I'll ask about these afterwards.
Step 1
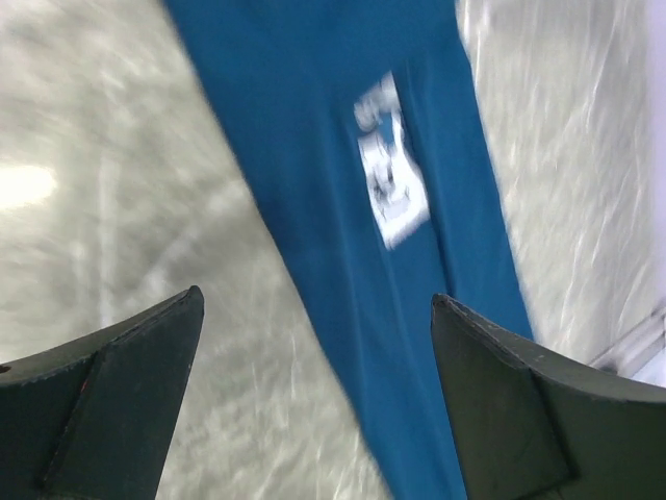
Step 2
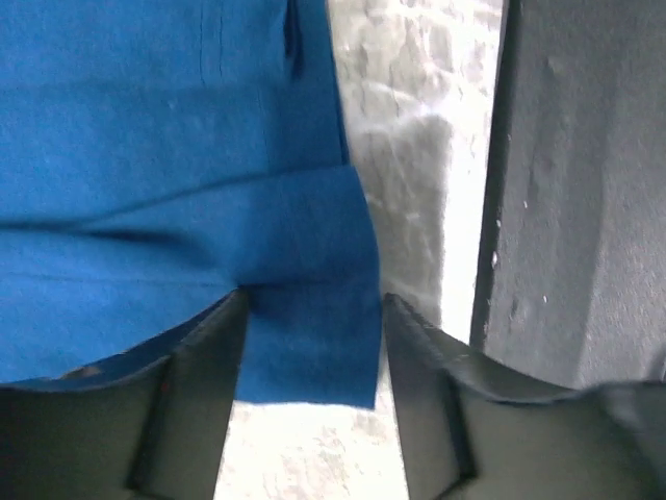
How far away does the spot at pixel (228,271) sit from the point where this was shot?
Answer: 15.1 cm.
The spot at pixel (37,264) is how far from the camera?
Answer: 15.6 cm.
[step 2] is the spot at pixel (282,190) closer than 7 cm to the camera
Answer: No.
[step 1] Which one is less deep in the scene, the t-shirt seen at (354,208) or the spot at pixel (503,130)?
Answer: The t-shirt seen at (354,208).
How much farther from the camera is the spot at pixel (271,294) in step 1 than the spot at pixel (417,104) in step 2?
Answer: 15.3 cm.
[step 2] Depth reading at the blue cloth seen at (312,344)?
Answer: 15.6 cm.
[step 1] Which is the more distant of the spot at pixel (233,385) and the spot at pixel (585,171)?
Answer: The spot at pixel (585,171).
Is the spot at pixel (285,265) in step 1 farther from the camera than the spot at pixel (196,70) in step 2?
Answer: Yes.
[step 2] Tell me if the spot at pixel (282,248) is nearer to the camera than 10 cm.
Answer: No.
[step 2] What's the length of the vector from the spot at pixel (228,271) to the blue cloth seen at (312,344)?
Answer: 4.2 cm.
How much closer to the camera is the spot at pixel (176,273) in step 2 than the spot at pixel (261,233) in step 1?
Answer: 12.6 cm.
